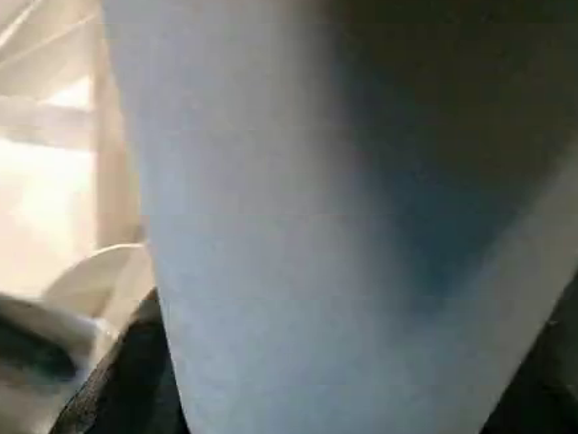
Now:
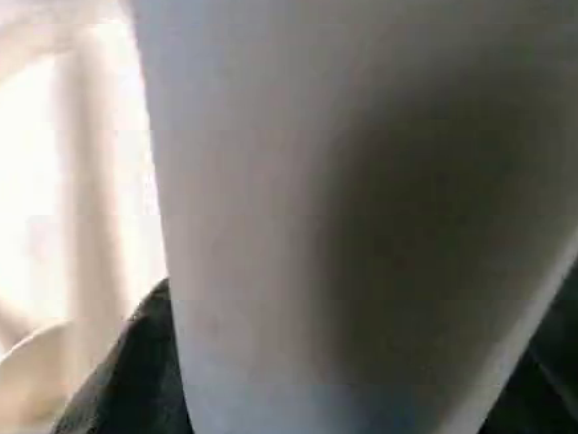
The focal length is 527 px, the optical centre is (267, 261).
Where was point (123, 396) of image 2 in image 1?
on the gripper
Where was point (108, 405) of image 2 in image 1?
on the gripper
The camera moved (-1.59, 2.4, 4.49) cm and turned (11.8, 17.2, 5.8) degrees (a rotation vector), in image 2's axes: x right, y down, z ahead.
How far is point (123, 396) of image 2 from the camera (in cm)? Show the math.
Same point in image 1: it moves with the camera, so can't triangulate
Depth by eye ≈ 6.5 cm
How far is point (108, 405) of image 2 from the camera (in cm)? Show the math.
Same point in image 1: it moves with the camera, so can't triangulate
Depth by eye ≈ 6.4 cm
